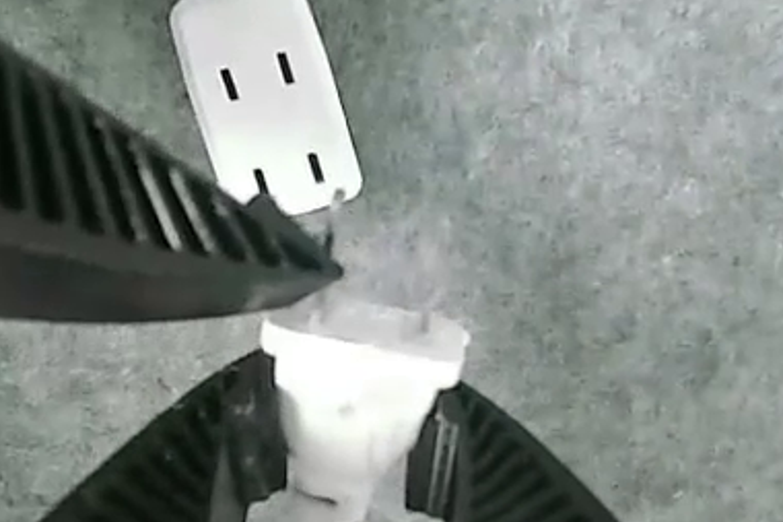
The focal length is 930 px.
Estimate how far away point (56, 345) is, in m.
0.230
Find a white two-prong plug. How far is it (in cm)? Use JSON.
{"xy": [341, 421], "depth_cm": 11.3}
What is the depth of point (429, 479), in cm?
11.3
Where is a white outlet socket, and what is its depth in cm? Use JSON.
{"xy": [266, 93], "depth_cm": 19.3}
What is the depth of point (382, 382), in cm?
11.2
